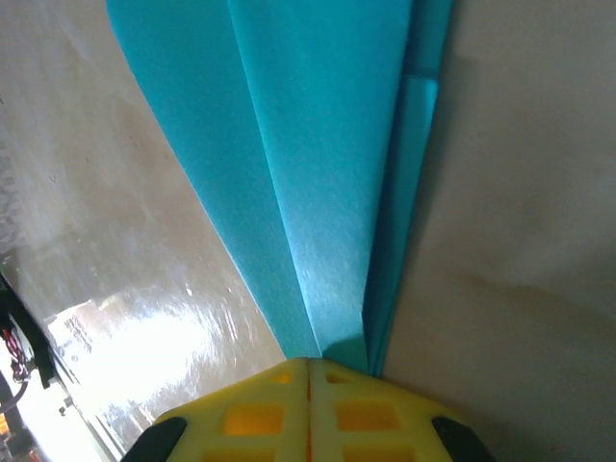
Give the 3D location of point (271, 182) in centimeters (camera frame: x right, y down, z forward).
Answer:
(-0.8, -1.1, 8.1)

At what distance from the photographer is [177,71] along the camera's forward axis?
0.087m

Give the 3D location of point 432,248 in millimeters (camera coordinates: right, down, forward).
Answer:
(21, 2, 64)

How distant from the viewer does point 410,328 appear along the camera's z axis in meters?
0.072

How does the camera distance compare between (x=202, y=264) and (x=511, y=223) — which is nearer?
(x=511, y=223)

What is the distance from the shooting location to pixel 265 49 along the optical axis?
0.069 meters

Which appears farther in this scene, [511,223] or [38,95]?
[38,95]

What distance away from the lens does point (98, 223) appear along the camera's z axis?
0.513 feet

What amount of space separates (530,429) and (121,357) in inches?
7.48

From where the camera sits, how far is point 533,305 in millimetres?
56

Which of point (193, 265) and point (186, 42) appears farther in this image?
point (193, 265)

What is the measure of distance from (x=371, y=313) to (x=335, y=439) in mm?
25

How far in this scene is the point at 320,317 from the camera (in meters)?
0.083

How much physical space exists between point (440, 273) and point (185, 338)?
10.3 cm

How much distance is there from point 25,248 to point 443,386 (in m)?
0.290

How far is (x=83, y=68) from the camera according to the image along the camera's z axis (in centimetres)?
12.4

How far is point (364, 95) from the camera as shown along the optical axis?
6.0 cm
